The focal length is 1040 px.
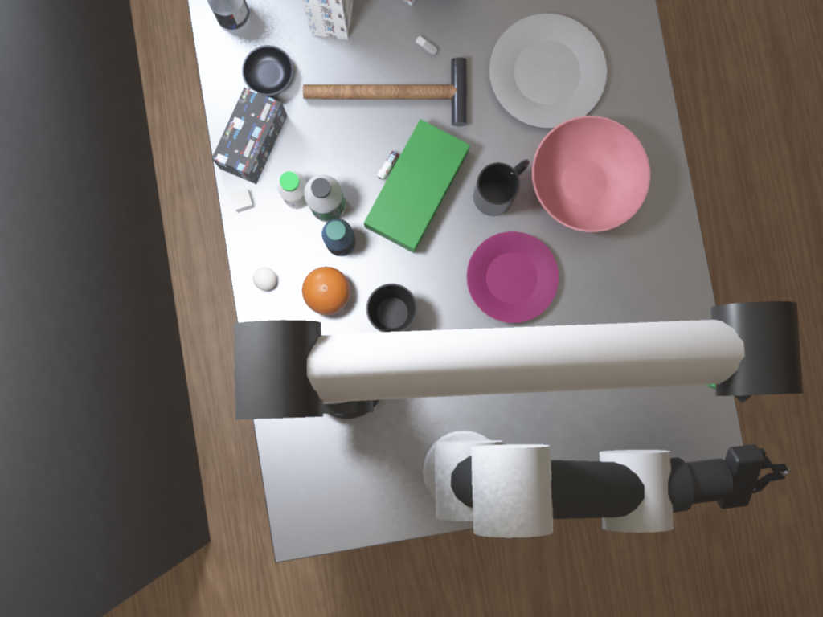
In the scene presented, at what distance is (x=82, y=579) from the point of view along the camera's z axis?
143.6 cm

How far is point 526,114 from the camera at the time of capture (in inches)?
68.03

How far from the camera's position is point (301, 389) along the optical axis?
3.394 feet

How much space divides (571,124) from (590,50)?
15.2cm

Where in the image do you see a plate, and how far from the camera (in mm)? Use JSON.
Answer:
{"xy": [512, 276], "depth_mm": 1711}

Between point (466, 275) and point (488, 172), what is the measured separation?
171 millimetres

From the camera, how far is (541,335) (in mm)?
1083

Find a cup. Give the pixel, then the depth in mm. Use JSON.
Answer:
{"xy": [391, 308], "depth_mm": 1706}

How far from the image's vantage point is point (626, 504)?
4.626 ft

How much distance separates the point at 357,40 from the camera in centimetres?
175.2

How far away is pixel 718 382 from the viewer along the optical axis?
3.675ft

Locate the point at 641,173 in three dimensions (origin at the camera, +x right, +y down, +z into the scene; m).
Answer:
(0.374, -0.218, 1.681)

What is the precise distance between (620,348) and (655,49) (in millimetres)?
846

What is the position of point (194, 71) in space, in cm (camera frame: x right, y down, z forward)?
(-50.5, -55.2, 240.6)

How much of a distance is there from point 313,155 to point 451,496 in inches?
24.79

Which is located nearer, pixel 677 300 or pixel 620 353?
pixel 620 353

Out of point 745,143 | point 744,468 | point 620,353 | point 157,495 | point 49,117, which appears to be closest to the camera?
point 620,353

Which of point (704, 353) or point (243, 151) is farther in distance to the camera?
point (243, 151)

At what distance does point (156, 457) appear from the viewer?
6.408 ft
